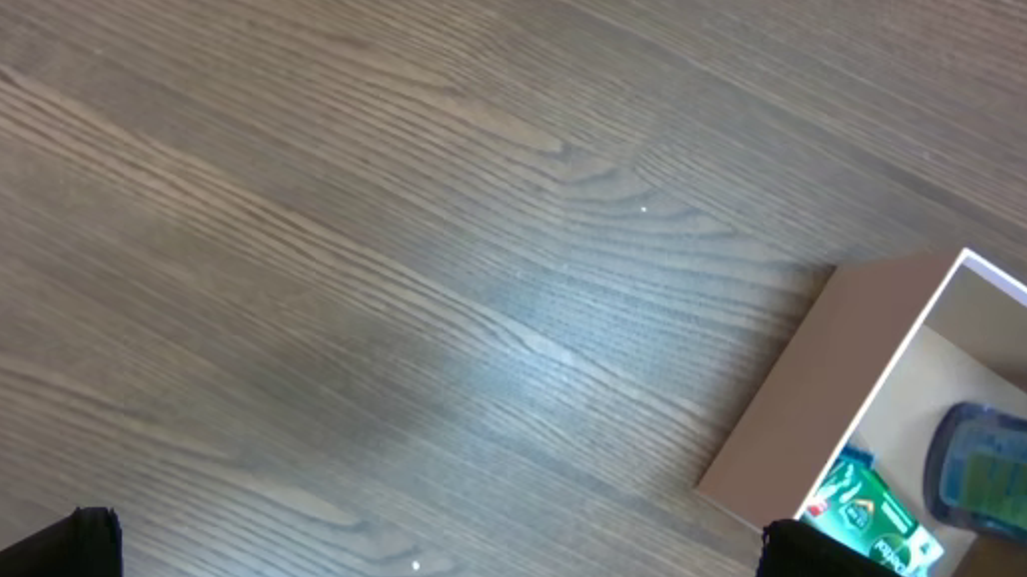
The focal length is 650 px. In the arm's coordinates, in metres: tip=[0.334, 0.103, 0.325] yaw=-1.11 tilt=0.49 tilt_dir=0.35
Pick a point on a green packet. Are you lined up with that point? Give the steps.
Green packet: pixel (854, 510)
Spot straight below the gripper: (411, 379)
Error right in the picture ≈ 0.283 m
Error up in the picture ≈ -0.078 m
Picture right, in the arm's axes = (cos(yaw), sin(yaw)) = (cos(-1.11), sin(-1.11)) = (0.445, -0.896)
Picture up, in the arm's axes = (-sin(yaw), cos(yaw)) = (0.896, 0.445)
Move = error right × picture right + error up × picture up = 0.283 × (0.445, -0.896) + (-0.078) × (0.896, 0.445) = (0.056, -0.288) m
Target = tip + move = (0.334, 0.103) + (0.056, -0.288) = (0.390, -0.185) m
Distance to move = √(0.056² + (-0.288)²) = 0.293 m
Lined up (within 0.02 m)? 0.293 ≥ 0.02, so no
